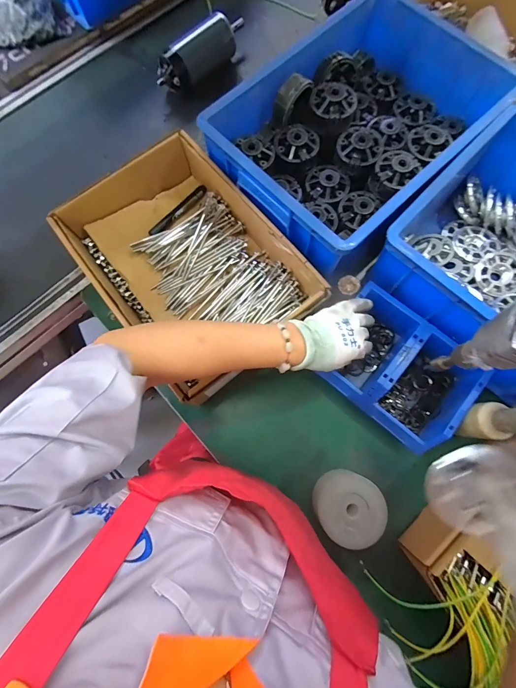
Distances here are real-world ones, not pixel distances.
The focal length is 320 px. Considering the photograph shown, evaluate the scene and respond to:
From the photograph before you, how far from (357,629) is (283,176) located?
57.5cm

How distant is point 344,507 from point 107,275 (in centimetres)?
49.8

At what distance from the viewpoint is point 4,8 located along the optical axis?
0.679 meters

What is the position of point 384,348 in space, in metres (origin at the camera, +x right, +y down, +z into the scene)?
(0.207, 0.008, 0.518)

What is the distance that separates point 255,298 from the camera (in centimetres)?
50.4

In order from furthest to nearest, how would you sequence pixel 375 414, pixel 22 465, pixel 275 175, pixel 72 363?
pixel 275 175 > pixel 375 414 > pixel 72 363 > pixel 22 465

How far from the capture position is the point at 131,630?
6.61 inches

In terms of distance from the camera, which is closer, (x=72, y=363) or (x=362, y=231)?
(x=72, y=363)

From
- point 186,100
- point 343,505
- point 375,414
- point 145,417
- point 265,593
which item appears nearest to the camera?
point 265,593

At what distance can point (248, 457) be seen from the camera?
0.503 metres

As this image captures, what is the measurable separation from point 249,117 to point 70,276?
1.348 feet

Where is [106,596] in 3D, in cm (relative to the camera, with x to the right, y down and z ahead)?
(-8.5, 14.1, 17.7)

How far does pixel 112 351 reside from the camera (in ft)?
0.968

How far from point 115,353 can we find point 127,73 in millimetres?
731

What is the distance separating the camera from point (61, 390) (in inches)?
10.10

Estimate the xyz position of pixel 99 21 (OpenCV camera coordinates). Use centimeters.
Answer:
(-35.2, -71.6, 70.4)

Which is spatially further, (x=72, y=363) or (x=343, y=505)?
(x=343, y=505)

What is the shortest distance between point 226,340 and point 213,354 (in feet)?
0.068

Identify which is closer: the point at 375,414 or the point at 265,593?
the point at 265,593

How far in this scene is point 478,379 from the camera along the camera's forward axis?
17.33 inches

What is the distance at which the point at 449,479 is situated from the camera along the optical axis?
30.8 centimetres

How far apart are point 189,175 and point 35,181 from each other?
373 mm

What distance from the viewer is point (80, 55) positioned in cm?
72.2
